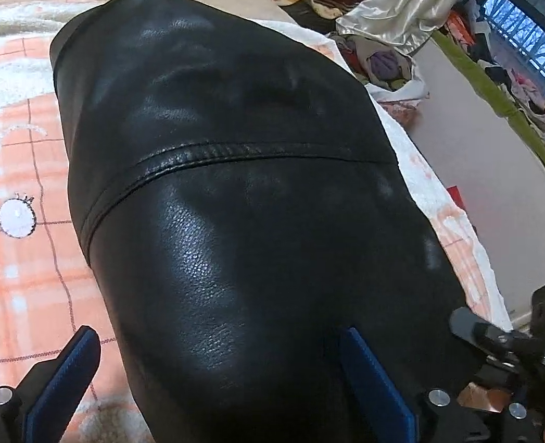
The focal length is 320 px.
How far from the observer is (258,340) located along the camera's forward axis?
0.094 m

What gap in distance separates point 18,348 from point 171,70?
0.155 metres

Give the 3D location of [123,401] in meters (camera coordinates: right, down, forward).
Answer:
(-0.071, 0.089, 0.127)

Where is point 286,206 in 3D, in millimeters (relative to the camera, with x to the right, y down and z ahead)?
(5, -6, 122)

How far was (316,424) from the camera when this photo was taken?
0.297ft

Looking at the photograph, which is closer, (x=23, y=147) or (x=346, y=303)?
(x=346, y=303)

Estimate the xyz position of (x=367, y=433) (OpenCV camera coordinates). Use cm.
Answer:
(3.8, 7.5, 9.5)

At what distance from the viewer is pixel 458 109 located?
4.623 feet

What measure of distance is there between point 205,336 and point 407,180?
0.375m

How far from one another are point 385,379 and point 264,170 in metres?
0.086

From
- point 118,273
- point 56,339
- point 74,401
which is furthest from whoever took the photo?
point 56,339

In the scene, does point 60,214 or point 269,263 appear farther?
point 60,214

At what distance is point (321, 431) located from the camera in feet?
0.296

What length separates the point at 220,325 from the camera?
9.2cm

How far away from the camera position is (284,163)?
131 mm

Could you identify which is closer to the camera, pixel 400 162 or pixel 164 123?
pixel 164 123

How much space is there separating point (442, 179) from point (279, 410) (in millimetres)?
1757

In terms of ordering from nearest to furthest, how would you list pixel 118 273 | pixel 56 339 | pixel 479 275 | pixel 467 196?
pixel 118 273 < pixel 56 339 < pixel 479 275 < pixel 467 196

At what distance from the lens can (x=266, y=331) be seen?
0.096 metres

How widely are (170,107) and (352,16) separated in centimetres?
171.6

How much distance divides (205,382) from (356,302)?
0.066m

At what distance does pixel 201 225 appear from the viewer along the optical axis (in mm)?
102

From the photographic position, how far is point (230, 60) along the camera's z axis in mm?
141
